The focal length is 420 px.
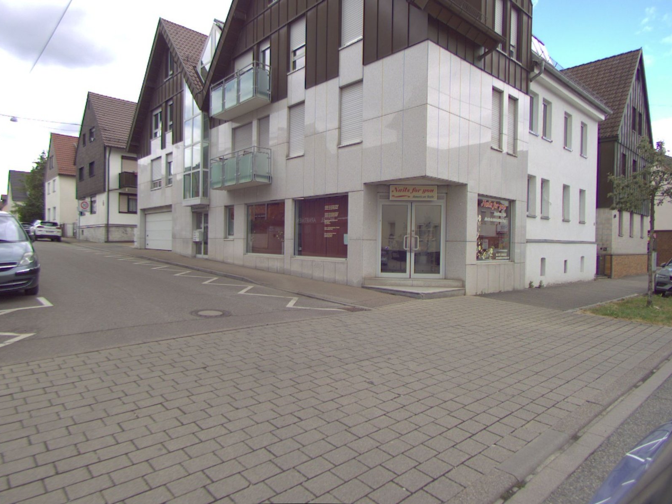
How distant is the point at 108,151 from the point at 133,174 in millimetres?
2417

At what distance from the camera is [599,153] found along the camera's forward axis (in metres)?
19.7

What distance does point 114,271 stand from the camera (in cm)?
1248

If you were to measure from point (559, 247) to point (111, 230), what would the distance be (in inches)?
1158

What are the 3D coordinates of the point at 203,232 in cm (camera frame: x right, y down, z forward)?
(-616, -85, 1900)

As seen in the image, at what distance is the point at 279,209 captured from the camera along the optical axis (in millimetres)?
15148

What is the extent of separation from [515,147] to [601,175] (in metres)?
11.4

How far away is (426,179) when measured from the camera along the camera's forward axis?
11.6 metres

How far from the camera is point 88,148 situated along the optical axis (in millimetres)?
33122

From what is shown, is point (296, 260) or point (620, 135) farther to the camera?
point (620, 135)

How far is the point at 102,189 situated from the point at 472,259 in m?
28.7

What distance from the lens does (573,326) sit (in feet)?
26.6

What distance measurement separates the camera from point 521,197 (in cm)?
1383

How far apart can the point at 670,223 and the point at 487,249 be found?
3267cm

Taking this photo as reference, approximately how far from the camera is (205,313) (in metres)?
7.27

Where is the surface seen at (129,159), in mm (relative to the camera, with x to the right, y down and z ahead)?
(-16235, -6980, 31635)

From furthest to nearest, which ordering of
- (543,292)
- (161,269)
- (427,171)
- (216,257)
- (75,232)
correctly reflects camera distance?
(75,232) > (216,257) > (161,269) > (543,292) > (427,171)

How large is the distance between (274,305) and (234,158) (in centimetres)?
843

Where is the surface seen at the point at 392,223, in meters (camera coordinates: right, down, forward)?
(2.39, -1.18, 17.95)

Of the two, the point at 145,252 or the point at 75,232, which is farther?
the point at 75,232

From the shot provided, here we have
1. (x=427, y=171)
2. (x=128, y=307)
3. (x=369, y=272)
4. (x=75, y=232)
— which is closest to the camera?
(x=128, y=307)

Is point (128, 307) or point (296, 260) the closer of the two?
point (128, 307)

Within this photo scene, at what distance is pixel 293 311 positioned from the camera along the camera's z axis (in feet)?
26.5
